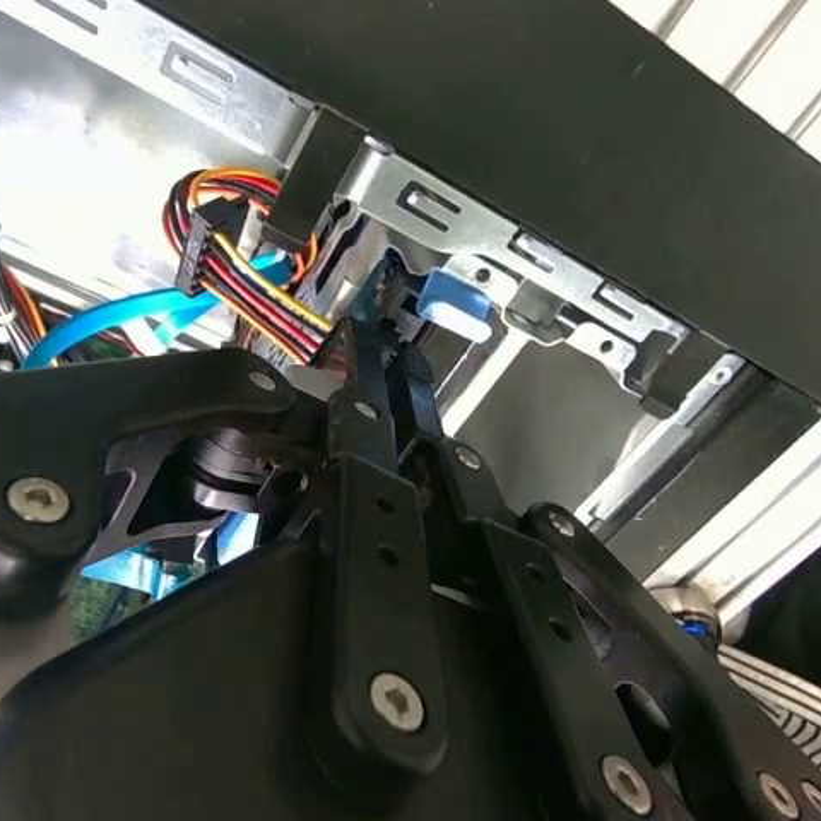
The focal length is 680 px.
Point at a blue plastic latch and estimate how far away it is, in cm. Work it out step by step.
Position in the image: (450, 303)
Edge pixels: (422, 289), (487, 321)
Apparent size = sqrt((487 - 422)^2 + (321 - 289)^2) = 72 px
Real size ≈ 1.5 cm
Depth = focal length * real size / apparent size = 680 * 1.5 / 72 = 14.2 cm
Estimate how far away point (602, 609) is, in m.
0.10
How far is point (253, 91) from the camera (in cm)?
11.5
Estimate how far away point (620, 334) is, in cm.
15.5
